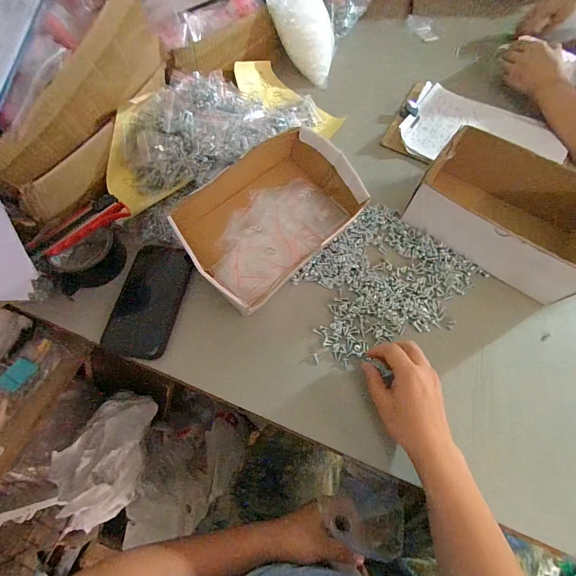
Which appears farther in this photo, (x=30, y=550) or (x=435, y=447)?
(x=30, y=550)

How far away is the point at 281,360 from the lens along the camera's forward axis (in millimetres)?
410

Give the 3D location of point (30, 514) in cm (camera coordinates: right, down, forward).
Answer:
(-44.2, 38.9, 53.3)

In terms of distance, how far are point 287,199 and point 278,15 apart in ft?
1.280

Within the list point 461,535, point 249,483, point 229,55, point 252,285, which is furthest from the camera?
point 229,55

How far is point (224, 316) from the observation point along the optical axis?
0.434 m

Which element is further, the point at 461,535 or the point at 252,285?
the point at 252,285

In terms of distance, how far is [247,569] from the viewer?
0.348 meters

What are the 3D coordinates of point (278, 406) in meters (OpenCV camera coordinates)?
(-0.011, 0.145, 0.380)

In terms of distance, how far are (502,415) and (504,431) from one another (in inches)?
0.73

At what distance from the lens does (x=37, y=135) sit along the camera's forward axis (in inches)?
13.76

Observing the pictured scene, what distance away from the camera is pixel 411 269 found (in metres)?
0.474

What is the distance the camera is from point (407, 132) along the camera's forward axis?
0.599 m

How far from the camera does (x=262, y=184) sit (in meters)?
0.486

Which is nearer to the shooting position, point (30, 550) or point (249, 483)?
point (249, 483)

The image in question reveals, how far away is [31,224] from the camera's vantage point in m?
0.398

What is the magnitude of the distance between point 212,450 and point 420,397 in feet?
1.751

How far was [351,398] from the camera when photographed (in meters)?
0.393

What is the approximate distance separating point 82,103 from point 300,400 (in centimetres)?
45.0

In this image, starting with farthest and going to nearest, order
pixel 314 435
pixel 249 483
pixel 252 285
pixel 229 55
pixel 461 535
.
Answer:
pixel 229 55 > pixel 249 483 > pixel 252 285 > pixel 314 435 > pixel 461 535

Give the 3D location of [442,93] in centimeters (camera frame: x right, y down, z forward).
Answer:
(32.4, -40.9, 65.2)

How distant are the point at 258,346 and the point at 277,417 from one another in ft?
0.307

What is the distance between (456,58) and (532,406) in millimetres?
808
